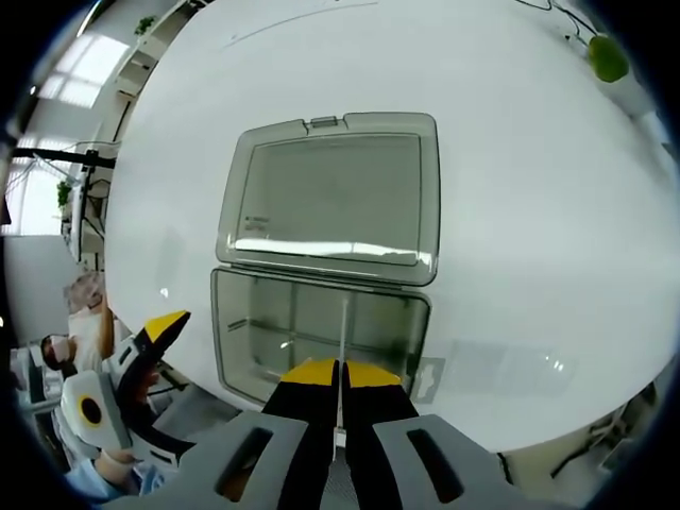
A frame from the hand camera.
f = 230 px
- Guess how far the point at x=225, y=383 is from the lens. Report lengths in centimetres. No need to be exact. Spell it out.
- Sixteen centimetres.
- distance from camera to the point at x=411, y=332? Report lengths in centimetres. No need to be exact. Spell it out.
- Sixteen centimetres.
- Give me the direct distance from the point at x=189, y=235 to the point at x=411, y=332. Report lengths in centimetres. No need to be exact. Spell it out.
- Twenty-six centimetres.
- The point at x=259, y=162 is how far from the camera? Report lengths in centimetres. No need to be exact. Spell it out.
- Seventeen centimetres.
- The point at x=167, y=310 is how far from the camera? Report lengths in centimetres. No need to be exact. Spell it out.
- Twenty-six centimetres.
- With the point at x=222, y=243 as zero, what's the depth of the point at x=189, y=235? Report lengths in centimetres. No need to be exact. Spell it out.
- Six centimetres.
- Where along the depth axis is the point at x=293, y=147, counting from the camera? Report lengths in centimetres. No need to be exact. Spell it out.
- Sixteen centimetres.
